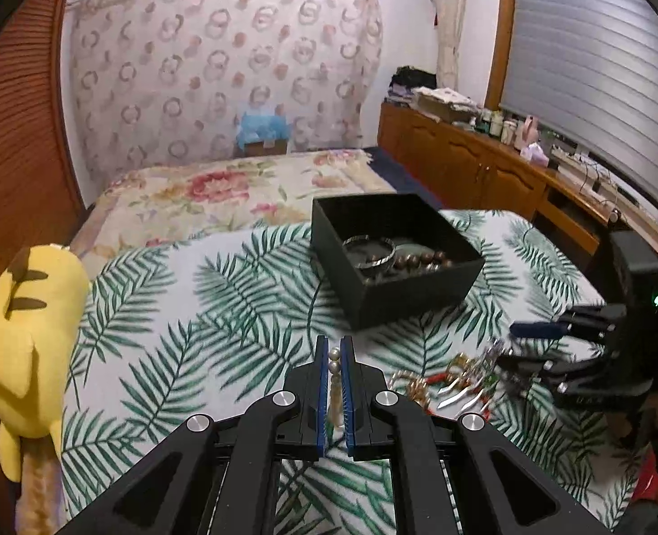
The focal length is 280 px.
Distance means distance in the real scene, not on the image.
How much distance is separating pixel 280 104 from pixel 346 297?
78.32 inches

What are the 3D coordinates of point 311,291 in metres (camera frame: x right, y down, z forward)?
(-0.016, 0.022, 0.255)

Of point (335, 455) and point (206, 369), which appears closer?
point (335, 455)

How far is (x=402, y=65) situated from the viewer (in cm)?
177.8

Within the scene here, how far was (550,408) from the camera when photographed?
0.543 ft

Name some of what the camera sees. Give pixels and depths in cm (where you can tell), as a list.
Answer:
- yellow plush toy (24, 329)
- wooden cabinet (470, 158): 136.6 cm
- pearl necklace (335, 374)
- floral bed (227, 190): 101.4 cm
- brown bead bracelet (421, 260)

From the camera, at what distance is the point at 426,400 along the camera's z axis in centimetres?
17.9

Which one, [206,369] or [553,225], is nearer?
[206,369]

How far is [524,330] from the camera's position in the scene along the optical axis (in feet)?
0.692

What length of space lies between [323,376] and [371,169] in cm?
130.2

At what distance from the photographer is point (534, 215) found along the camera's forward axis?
1.073 m

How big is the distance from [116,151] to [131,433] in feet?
6.949

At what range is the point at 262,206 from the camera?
2.996 ft

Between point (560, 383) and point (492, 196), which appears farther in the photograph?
point (492, 196)

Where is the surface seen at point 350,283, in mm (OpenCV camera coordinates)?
(17, 12, 211)

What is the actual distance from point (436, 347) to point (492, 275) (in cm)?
14.5

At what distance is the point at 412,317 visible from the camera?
0.241 meters

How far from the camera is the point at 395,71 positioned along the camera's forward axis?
181.1cm
